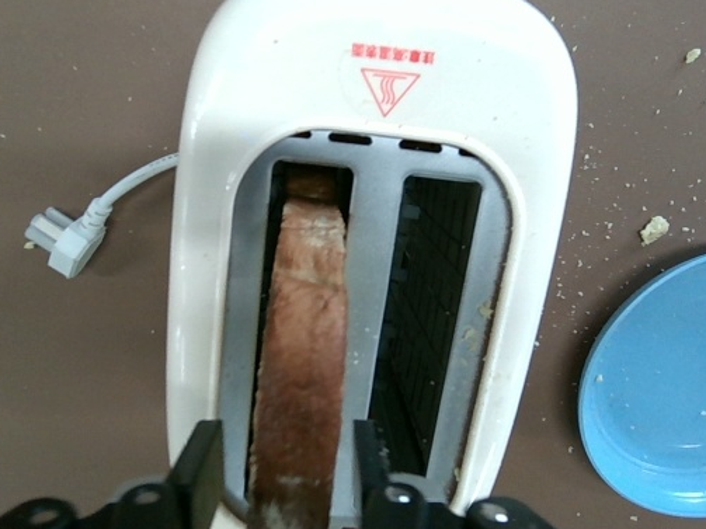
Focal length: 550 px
The camera sees the glossy white toaster at (379, 84) at a depth of 15.6cm.
The Euclidean distance from the crusty toast slice at (299, 365) to the glossy white toaster at (379, 84) measures 8.6cm.
Measured in 3D, the distance from the spot at (510, 448) to the spot at (341, 150) is 30.6cm.
Weighing the spot at (510, 448) against the crusty toast slice at (299, 365) for camera distance, the nearer is the crusty toast slice at (299, 365).
